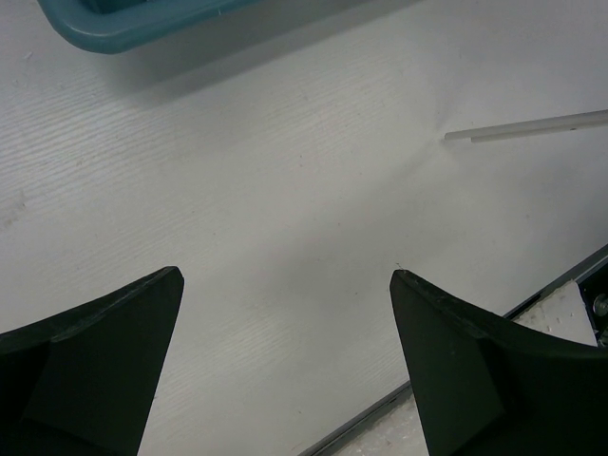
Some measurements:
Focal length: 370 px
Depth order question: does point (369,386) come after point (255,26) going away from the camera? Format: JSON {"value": true}
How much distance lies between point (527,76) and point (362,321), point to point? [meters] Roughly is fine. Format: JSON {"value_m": 0.32}
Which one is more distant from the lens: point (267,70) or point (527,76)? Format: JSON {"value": "point (527,76)"}
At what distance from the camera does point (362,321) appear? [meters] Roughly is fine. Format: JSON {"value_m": 0.38}
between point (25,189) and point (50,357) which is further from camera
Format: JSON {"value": "point (25,189)"}
